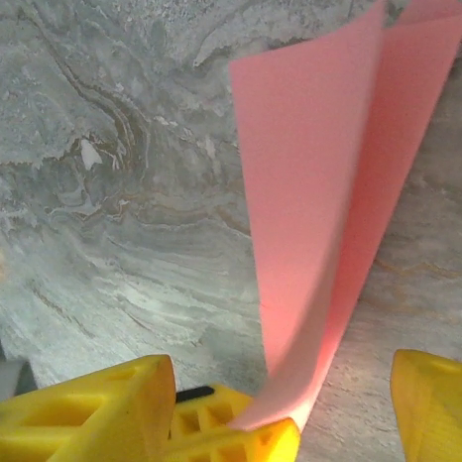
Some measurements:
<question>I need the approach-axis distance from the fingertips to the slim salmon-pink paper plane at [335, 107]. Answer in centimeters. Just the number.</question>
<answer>5.9</answer>
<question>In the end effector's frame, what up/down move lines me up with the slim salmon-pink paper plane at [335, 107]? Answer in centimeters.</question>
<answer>5.3 up</answer>
